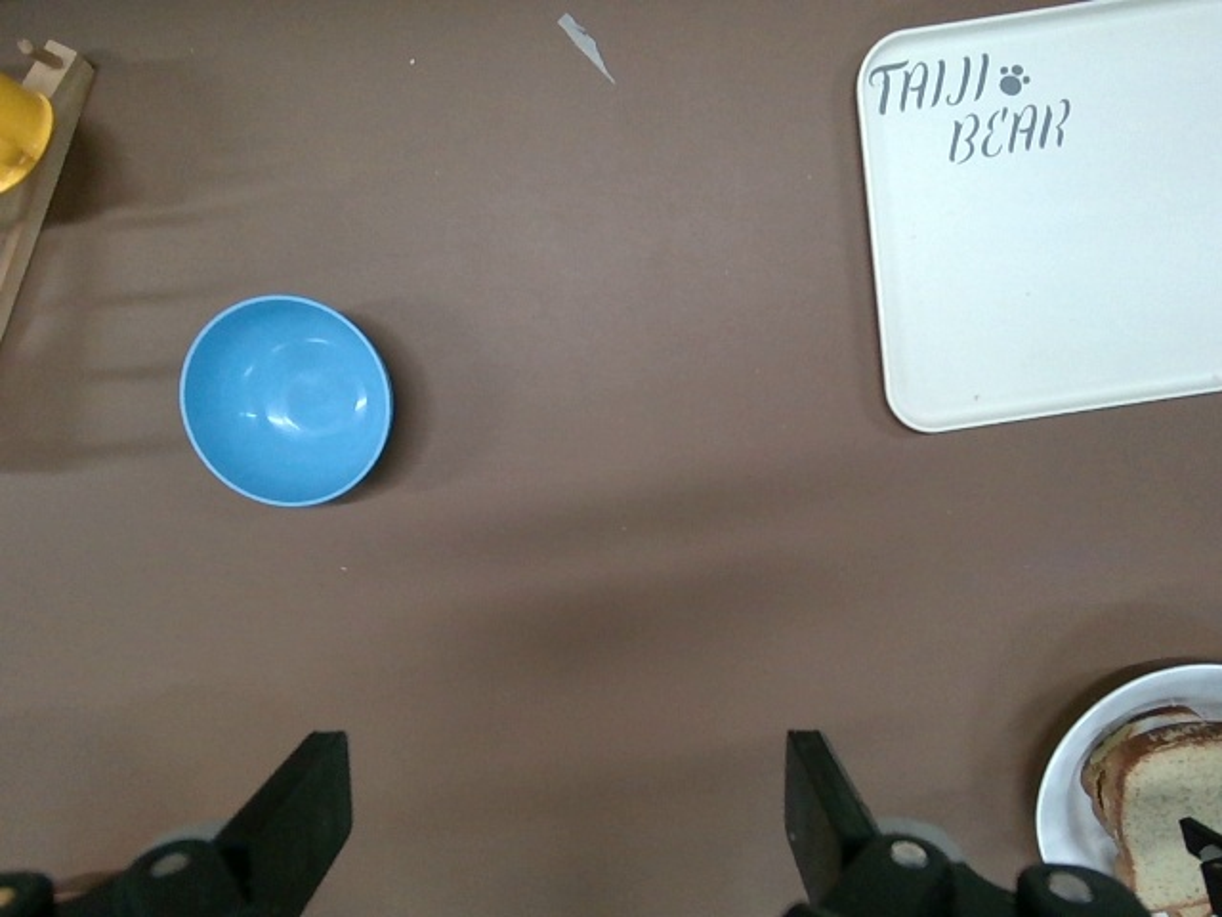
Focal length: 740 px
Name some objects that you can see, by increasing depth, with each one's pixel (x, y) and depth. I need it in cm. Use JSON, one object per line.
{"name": "wooden rack", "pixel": [60, 73], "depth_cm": 46.7}
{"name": "white paper scrap", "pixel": [575, 31], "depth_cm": 48.4}
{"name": "white tray", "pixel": [1045, 188], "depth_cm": 49.8}
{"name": "bread slice", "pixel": [1159, 768], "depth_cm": 50.1}
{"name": "blue bowl", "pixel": [283, 400], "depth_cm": 51.0}
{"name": "white plate", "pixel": [1068, 831], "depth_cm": 55.4}

